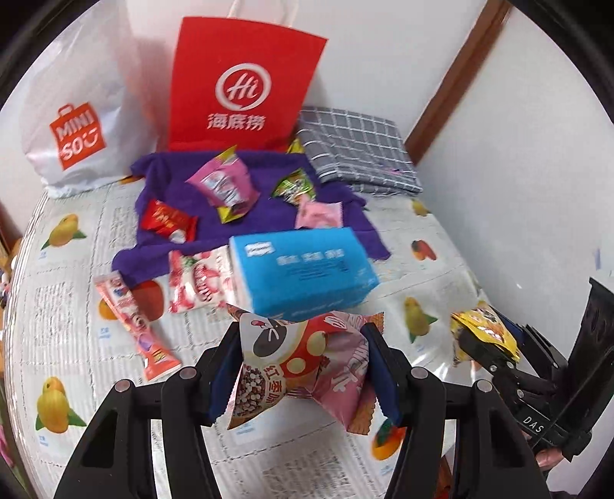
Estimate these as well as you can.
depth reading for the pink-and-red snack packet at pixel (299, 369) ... 96 millimeters
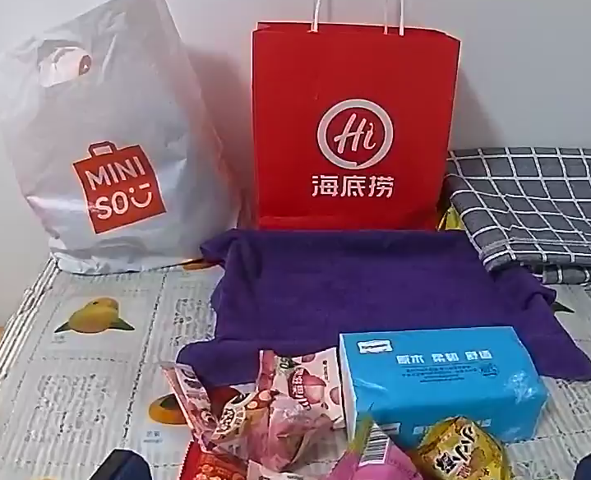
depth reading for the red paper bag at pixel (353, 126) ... 555 millimeters
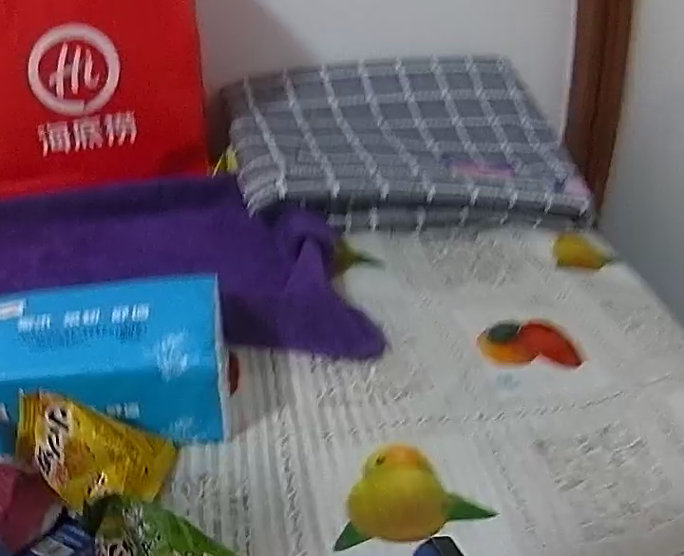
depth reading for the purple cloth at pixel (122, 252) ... 479 millimeters
